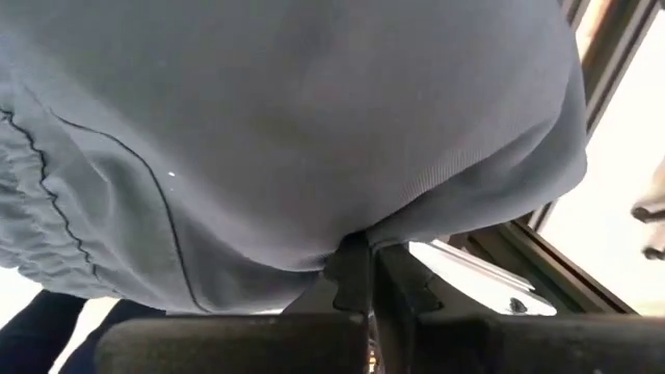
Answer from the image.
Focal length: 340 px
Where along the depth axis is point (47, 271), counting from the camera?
0.159 m.
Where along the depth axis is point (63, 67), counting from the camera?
0.100 m.
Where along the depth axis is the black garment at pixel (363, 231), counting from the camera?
0.102 m.
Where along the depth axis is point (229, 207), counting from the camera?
0.113 m.
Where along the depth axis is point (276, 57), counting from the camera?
0.091 m.
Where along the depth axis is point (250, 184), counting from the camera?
0.107 m.
